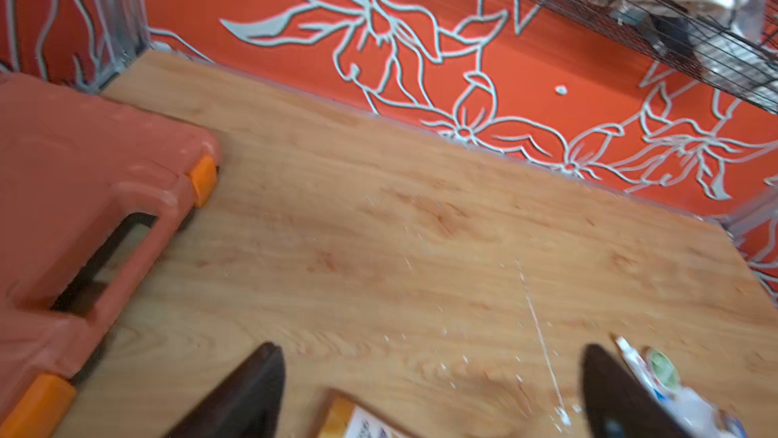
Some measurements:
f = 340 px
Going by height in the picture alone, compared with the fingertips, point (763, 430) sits lower.
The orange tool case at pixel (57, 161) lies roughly 14 inches from the fingertips.
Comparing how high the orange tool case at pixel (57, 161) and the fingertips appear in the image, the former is higher.
